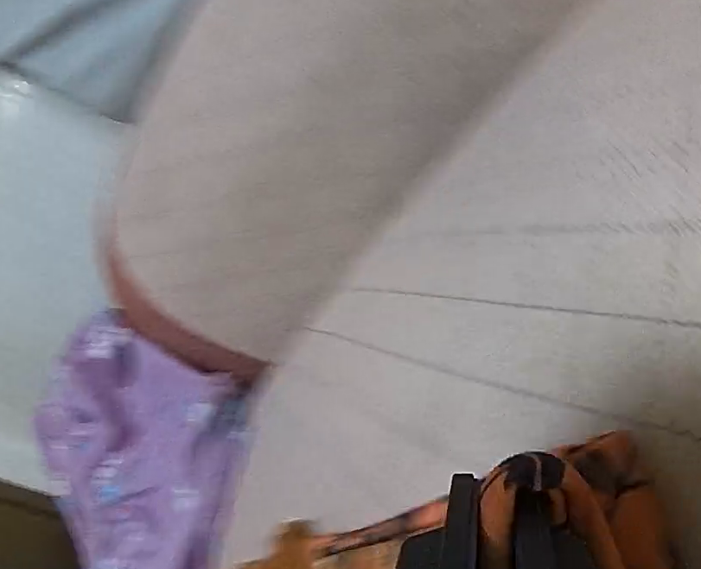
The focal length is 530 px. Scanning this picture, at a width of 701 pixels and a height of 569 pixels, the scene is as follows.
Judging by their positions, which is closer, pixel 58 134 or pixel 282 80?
pixel 282 80

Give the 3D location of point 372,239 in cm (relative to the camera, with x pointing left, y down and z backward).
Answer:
(-1.5, -3.0, -35.8)

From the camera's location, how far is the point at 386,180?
360mm

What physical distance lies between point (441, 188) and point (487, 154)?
0.037m

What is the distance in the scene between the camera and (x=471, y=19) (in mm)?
279

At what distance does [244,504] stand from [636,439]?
1.107 ft

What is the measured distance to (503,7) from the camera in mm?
270

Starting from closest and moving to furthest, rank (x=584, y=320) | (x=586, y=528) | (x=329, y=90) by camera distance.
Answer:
1. (x=586, y=528)
2. (x=584, y=320)
3. (x=329, y=90)

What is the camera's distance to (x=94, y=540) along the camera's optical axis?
53.9 cm

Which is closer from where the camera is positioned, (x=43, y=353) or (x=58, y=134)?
(x=58, y=134)

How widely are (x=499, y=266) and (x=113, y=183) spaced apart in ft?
1.349

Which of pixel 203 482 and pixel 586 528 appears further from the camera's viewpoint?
pixel 203 482

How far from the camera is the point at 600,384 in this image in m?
0.158

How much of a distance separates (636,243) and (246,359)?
0.405 m

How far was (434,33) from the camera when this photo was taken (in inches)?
11.36

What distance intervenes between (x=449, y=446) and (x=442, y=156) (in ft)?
0.593

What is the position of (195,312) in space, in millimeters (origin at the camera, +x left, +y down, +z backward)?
(146, 23, -481)

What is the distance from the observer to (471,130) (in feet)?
0.981

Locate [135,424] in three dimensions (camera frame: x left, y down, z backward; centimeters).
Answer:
(25.0, 14.7, -55.0)

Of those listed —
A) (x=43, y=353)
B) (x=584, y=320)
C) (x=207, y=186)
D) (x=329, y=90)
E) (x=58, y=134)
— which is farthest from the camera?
(x=43, y=353)

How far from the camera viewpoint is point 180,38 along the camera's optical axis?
373mm

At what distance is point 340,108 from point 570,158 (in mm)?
166

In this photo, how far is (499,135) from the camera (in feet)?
0.890
